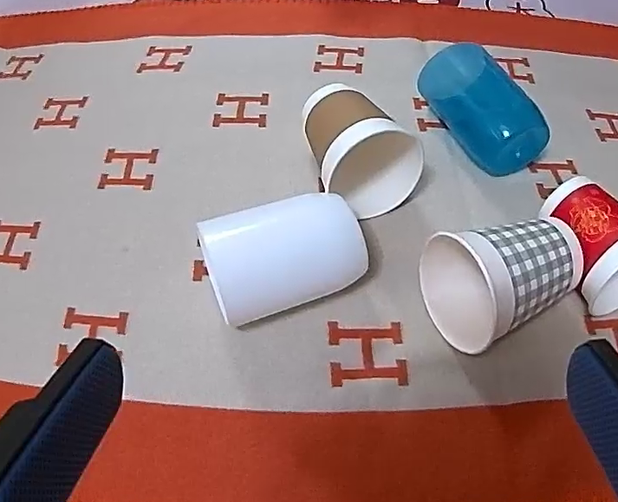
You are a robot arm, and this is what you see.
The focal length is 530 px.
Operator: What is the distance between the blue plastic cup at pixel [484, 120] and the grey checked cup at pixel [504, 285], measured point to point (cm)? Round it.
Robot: approx. 16 cm
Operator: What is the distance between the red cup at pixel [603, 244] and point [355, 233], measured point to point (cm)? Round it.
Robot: approx. 15 cm
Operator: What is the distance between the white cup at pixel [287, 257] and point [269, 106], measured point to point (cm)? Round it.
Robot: approx. 20 cm
